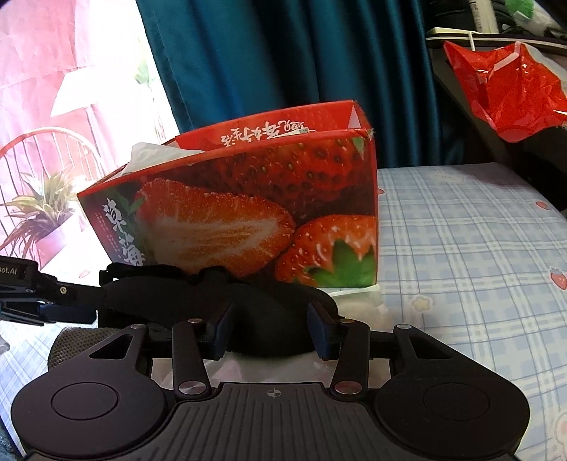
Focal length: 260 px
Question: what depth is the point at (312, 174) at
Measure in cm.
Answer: approximately 16.5 cm

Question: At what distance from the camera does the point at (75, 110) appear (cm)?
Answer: approximately 49.3 cm

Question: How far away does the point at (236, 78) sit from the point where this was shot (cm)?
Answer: approximately 42.1 cm

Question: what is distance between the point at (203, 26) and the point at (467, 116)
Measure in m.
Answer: approximately 0.633 m

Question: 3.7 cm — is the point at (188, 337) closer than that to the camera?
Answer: no

